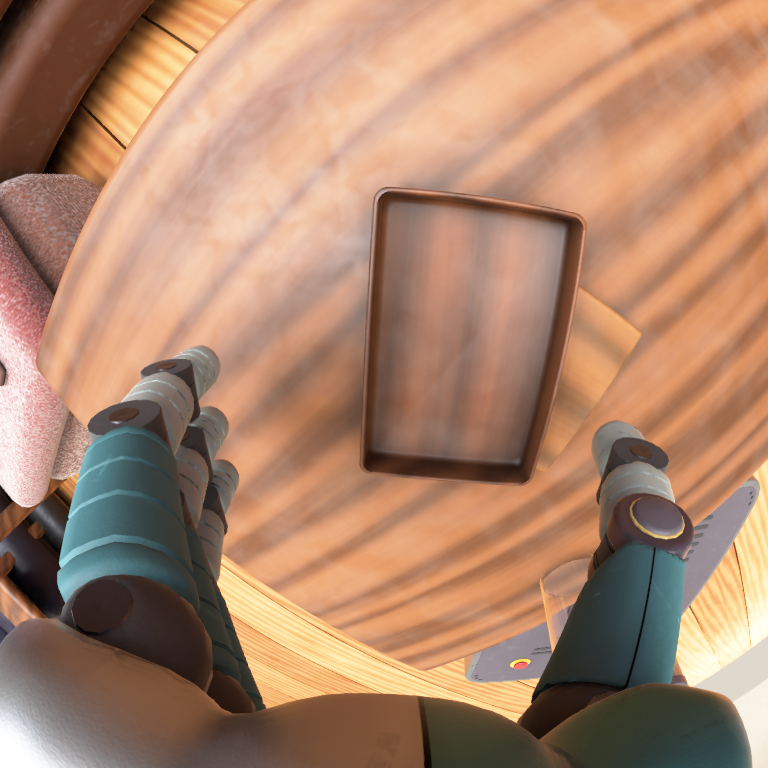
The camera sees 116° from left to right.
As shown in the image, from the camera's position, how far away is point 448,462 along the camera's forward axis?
0.265 m

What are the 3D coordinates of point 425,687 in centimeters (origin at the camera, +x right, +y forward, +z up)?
(17.7, 125.6, -129.7)

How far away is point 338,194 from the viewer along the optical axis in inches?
8.43

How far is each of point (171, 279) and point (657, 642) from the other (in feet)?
1.057

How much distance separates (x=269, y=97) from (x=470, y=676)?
3.472 ft

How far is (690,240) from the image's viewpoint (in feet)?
0.645

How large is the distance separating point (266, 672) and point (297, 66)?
6.484 ft

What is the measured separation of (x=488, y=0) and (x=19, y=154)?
2.753 ft

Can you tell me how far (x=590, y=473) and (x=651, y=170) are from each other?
23.6 cm

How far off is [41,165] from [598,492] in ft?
3.375

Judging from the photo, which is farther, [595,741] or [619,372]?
[619,372]

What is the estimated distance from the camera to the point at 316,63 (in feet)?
0.589

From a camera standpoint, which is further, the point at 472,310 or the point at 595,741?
the point at 472,310

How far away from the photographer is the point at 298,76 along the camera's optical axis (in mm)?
184

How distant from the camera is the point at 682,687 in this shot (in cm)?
3.5

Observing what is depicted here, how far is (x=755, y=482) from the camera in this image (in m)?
0.445

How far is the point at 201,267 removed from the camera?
0.238 m

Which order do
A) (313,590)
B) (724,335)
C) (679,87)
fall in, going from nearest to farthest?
1. (679,87)
2. (724,335)
3. (313,590)

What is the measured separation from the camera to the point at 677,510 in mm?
105

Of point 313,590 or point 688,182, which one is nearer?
point 688,182

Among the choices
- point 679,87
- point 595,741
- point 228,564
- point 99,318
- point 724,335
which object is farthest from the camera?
point 228,564

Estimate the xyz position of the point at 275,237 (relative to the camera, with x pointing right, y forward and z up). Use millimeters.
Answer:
(-70, 227, 95)

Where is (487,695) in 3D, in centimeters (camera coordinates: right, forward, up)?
(47.2, 128.0, -142.1)
